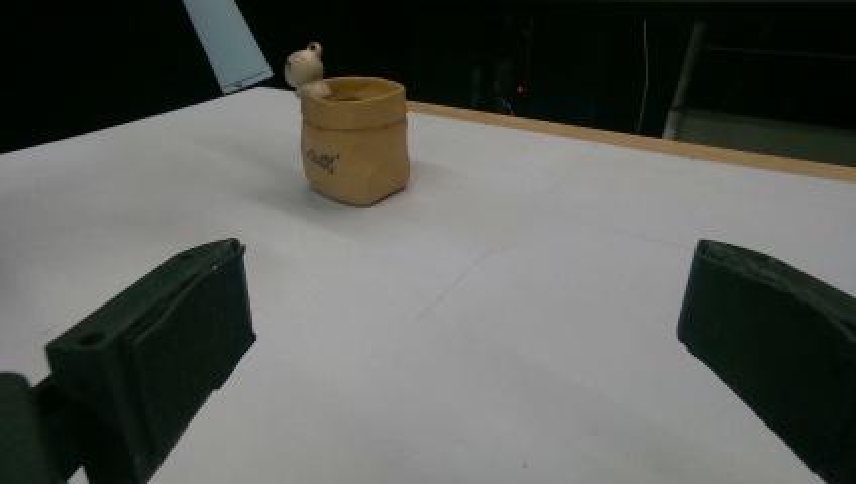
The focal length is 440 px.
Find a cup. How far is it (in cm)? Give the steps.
Location: (356, 142)
Edge pixels: (301, 141), (406, 141)
Span in the image = 406 - 301 = 105 px
Real span ≈ 7.6 cm
Distance from the camera = focal length * real span / span in the image = 440 * 7.6 / 105 = 31.8 cm
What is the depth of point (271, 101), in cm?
59.1
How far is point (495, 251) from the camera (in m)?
0.26
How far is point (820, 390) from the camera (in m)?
0.06
